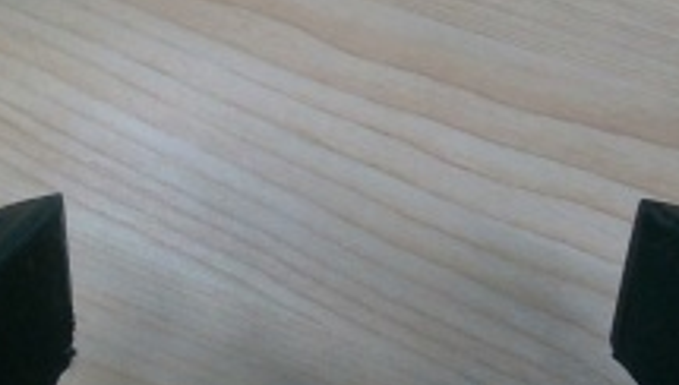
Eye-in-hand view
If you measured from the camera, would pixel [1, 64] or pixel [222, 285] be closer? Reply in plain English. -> Pixel [222, 285].
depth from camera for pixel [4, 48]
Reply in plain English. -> Its depth is about 167 millimeters.
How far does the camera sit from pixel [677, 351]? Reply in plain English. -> Its depth is about 86 millimeters.
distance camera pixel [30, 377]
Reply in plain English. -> Maybe 77 millimeters.
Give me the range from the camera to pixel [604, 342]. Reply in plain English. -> I'd estimate 134 millimeters.
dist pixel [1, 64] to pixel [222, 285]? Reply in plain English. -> Somewhere around 84 millimeters.
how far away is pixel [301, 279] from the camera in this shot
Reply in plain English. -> 137 millimeters from the camera.
